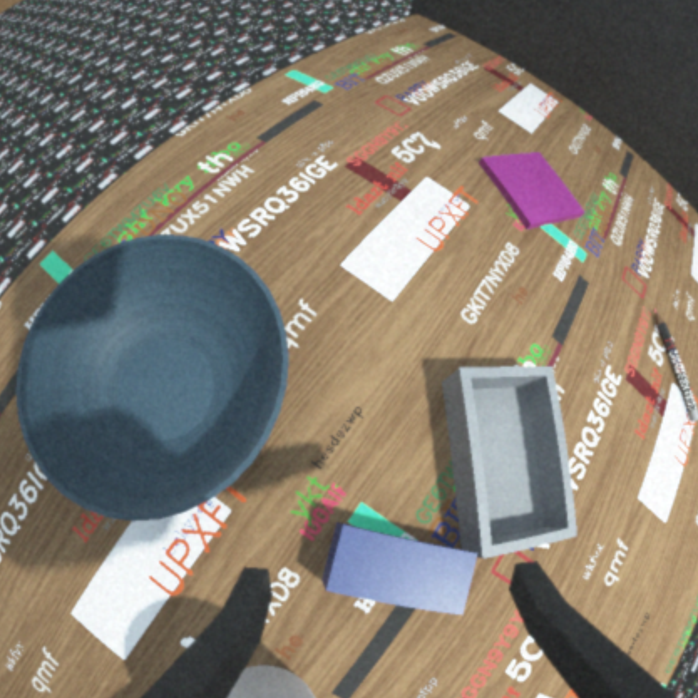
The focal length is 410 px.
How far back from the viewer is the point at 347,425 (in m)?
0.244

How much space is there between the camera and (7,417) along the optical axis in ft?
0.692

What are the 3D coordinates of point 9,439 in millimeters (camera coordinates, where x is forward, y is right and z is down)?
(206, -227, 52)

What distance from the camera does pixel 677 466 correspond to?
27.1 centimetres

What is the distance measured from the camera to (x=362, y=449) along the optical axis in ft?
0.789

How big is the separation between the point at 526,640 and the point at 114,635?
0.864 feet

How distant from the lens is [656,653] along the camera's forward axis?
0.207m

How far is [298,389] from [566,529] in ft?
0.612

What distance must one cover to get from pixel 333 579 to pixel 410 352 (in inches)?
5.84

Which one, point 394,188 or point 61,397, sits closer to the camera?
point 61,397

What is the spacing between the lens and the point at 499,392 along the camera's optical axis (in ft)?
0.866

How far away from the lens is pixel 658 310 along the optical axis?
32.7 centimetres

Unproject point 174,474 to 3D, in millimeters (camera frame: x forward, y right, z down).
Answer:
(204, -95, 66)

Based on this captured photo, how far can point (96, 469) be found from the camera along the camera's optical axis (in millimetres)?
189

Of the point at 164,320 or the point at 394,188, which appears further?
the point at 394,188

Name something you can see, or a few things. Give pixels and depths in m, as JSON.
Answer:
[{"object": "bowl", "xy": [153, 377], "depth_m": 0.233}, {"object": "block", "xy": [397, 569], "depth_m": 0.191}, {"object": "tile", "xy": [531, 188], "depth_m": 0.337}, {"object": "tray", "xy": [509, 459], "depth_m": 0.248}, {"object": "pencil", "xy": [677, 369], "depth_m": 0.298}]

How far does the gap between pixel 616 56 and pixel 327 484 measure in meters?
0.576

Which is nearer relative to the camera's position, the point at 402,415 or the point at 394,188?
the point at 402,415
